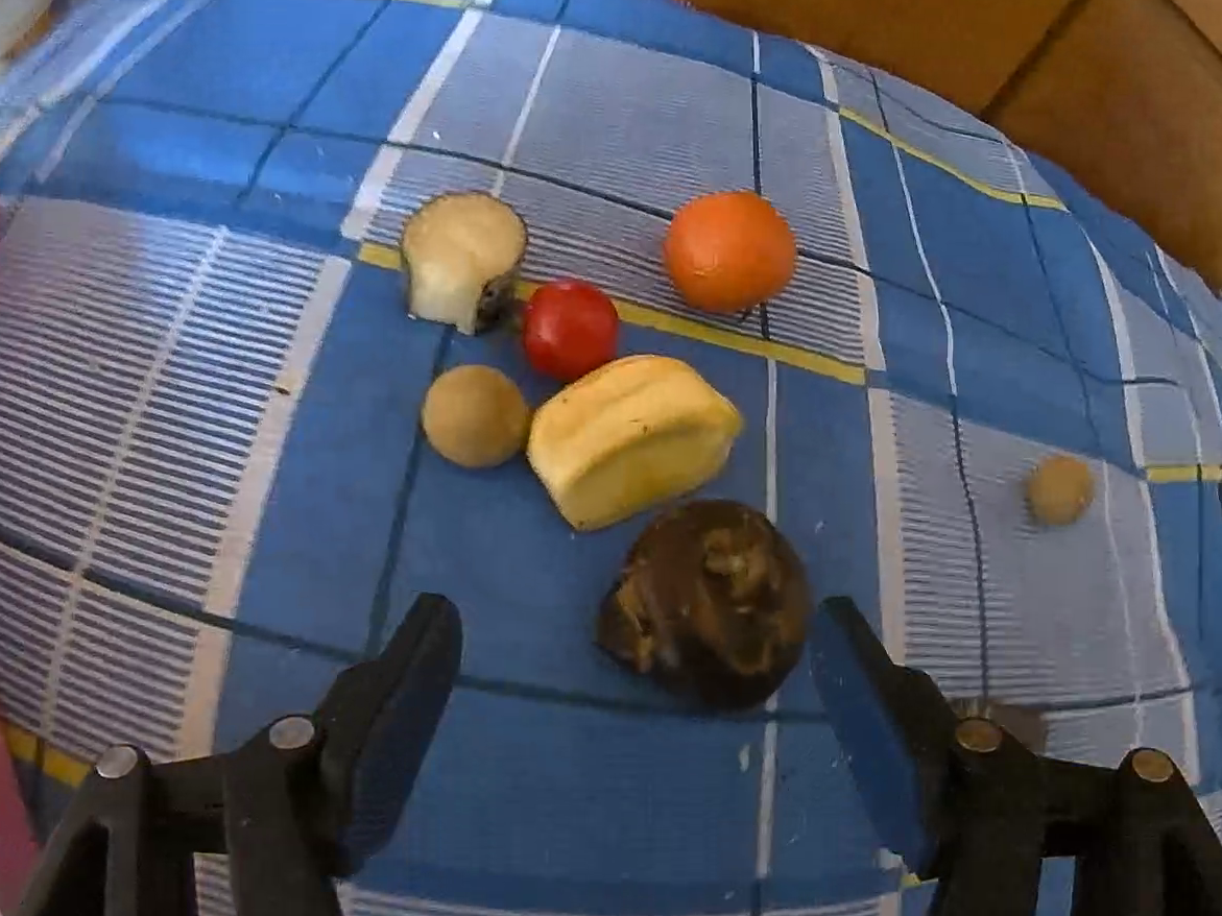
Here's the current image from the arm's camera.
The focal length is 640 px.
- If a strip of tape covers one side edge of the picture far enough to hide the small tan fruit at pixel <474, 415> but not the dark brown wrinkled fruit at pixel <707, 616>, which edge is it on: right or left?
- Left.
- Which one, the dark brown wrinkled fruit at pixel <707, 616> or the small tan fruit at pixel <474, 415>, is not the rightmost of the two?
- The small tan fruit.
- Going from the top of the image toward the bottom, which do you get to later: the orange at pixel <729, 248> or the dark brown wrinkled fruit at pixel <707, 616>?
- The dark brown wrinkled fruit.
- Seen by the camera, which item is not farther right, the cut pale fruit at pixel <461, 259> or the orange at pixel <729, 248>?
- The cut pale fruit.
